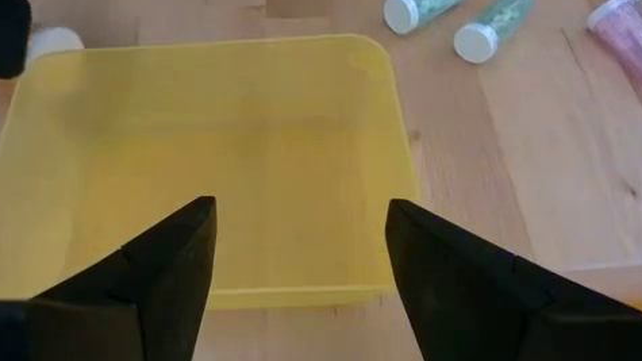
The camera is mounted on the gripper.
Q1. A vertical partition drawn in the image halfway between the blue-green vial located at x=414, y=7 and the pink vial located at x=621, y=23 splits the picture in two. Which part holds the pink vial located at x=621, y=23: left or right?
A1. right

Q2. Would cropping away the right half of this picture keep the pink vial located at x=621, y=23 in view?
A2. no

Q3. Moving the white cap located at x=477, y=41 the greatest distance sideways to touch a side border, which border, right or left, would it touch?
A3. left

